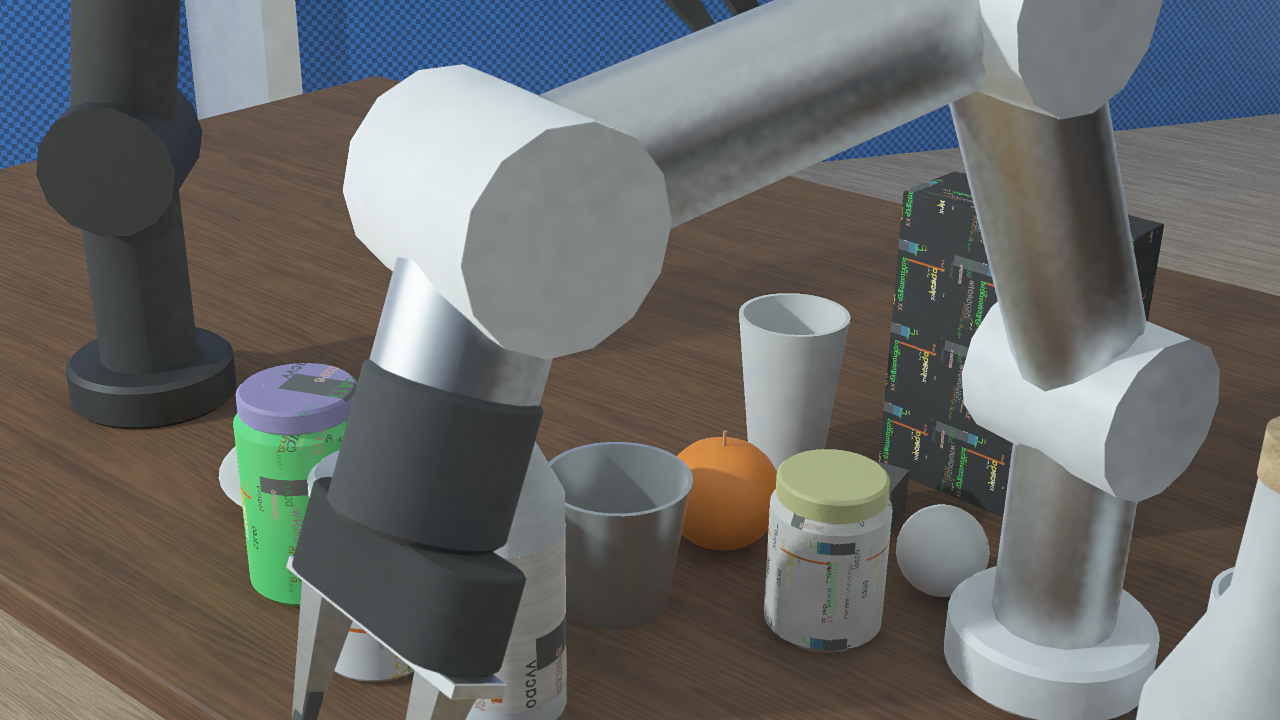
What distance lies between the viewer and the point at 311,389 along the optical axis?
896 mm

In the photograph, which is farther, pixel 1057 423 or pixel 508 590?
pixel 1057 423

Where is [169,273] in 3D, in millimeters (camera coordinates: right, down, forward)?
(-348, -64, 1122)

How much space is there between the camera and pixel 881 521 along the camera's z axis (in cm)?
86.2

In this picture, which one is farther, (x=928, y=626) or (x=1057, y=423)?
(x=928, y=626)

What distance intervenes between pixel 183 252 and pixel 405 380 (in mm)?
633

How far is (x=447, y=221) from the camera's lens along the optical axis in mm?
533

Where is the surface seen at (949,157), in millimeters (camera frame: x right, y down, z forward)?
(875, -573, 4291)

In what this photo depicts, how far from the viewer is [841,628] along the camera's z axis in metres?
0.877

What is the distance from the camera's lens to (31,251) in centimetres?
146.5

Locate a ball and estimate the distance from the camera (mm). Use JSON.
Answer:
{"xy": [941, 549], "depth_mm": 914}

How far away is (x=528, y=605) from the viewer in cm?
78.6

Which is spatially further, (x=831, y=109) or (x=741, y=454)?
(x=741, y=454)

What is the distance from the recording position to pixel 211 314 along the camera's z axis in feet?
4.371

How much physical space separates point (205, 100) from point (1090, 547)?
3077mm

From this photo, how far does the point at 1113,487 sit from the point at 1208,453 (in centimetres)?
40.0

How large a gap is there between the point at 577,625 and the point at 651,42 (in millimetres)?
3153

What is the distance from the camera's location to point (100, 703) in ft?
6.601
